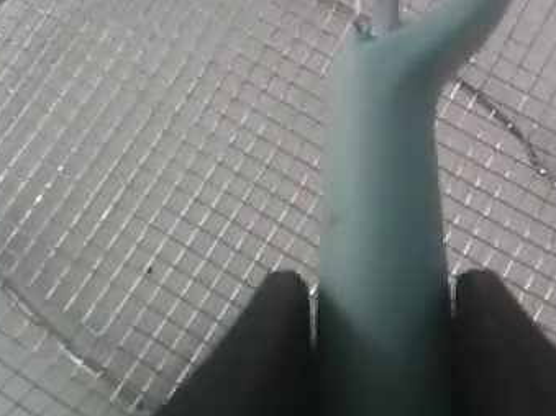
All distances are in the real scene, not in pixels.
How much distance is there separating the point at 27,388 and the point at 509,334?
176mm

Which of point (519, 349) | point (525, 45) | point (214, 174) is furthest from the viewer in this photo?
point (214, 174)

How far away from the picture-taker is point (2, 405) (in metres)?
0.239

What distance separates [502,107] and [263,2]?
81mm

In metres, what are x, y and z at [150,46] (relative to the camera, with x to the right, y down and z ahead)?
(-0.040, -0.050, 0.253)

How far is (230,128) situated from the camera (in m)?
0.247

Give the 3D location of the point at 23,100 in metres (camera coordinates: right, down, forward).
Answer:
(-0.076, -0.033, 0.255)

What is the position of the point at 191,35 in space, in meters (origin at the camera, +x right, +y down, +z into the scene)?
(-0.027, -0.054, 0.252)

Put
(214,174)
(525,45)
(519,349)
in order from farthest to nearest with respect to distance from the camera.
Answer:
(214,174)
(525,45)
(519,349)

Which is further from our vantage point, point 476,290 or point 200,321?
point 200,321

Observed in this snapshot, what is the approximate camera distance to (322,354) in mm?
102

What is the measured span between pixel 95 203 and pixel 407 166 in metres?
0.159

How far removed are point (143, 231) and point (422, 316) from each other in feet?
0.514

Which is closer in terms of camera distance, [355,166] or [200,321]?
[355,166]

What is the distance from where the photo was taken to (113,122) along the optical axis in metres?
0.252

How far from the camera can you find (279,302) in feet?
0.355

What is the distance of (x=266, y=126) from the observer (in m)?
0.245

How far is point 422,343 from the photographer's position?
0.321 ft

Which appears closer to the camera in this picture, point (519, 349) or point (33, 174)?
point (519, 349)

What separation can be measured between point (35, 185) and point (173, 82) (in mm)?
50

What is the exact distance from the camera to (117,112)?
0.252 meters

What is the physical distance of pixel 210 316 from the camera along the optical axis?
0.238m

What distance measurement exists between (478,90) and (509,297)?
13.9 centimetres
